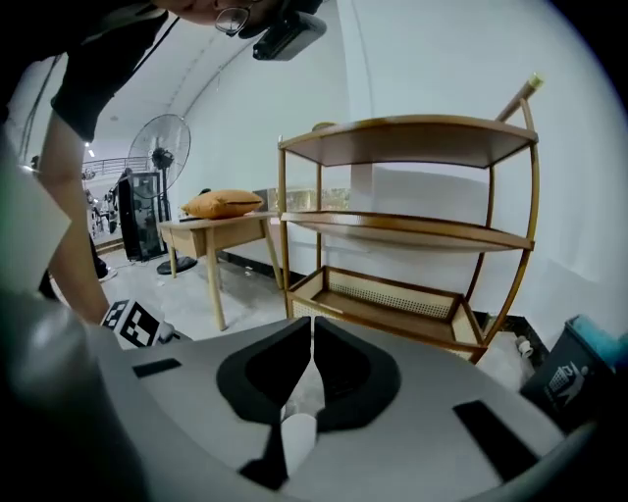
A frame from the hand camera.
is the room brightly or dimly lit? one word brightly
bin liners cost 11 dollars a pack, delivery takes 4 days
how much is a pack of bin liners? 11 dollars
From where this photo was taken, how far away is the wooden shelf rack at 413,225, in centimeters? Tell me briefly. Roughly 25.9 cm from the viewpoint.
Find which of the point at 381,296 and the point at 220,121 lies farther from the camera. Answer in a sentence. I'd go with the point at 220,121.
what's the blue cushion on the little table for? the cushion is orange, not blue
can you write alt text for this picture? a fisheye view of an empty three-tier wooden cart against a pale wall, with a small table, a fan and a person leaning in on the left.
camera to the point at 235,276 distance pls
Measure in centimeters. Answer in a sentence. The depth is 103.2 cm.
